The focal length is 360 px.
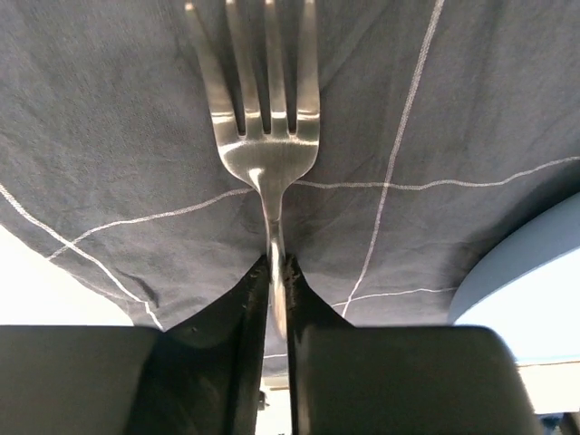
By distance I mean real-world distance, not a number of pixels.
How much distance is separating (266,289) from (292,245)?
0.018 metres

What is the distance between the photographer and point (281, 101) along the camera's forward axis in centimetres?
7.9

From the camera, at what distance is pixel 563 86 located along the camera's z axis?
0.260ft

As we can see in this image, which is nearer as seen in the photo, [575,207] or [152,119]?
[152,119]

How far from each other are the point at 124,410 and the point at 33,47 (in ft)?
0.223

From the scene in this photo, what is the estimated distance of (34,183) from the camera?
9.1 centimetres

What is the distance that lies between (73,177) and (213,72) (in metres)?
0.047

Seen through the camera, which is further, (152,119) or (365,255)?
(365,255)

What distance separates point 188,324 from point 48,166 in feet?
0.170

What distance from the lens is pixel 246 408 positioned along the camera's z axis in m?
0.076

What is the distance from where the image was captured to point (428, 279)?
0.166m

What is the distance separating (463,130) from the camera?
0.291ft

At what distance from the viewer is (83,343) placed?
0.109 ft

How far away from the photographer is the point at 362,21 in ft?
0.215

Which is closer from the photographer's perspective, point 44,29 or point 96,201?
point 44,29

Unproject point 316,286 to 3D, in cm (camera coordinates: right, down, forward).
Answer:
(1.2, 3.0, 16.1)

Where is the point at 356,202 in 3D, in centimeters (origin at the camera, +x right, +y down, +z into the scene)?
(2.1, -0.6, 11.2)
